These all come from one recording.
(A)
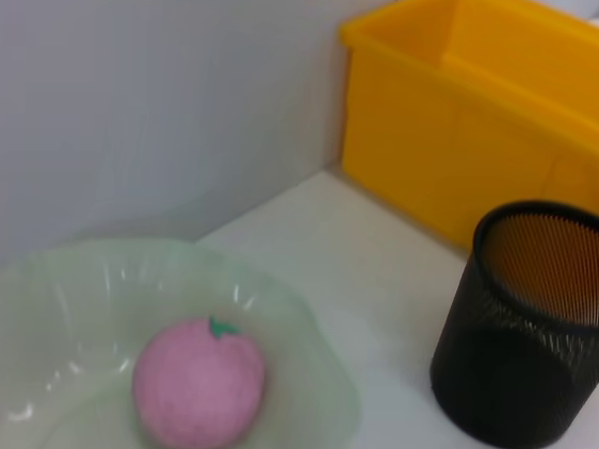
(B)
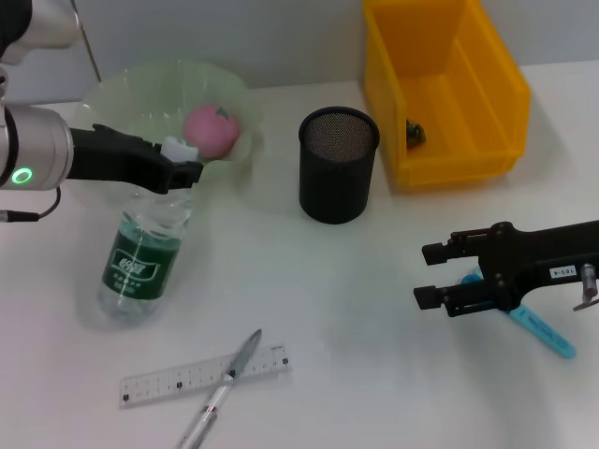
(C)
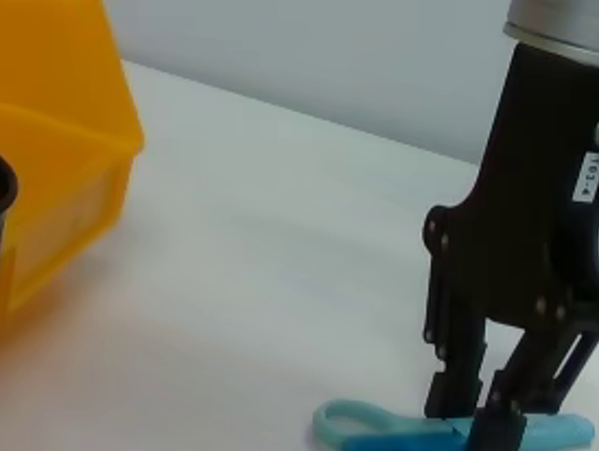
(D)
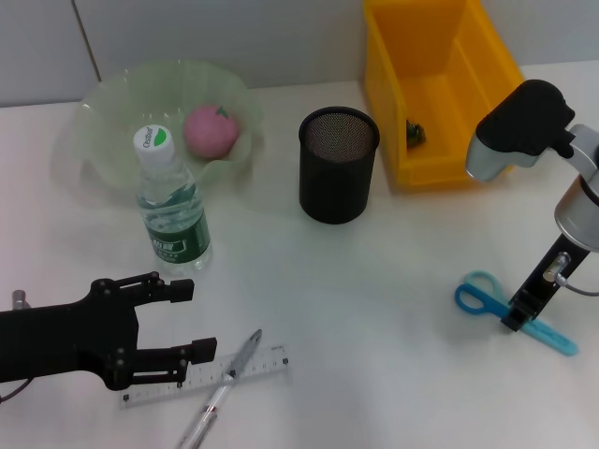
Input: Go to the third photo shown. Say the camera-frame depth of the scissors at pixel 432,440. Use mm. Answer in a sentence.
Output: The camera sees the scissors at pixel 432,440 at a depth of 487 mm.
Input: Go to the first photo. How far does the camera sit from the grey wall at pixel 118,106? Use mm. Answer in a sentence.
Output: Seen from the camera, the grey wall at pixel 118,106 lies at a depth of 332 mm.
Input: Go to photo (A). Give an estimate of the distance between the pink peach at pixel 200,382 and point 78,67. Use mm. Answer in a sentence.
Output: Taking depth into account, the pink peach at pixel 200,382 and point 78,67 are 156 mm apart.
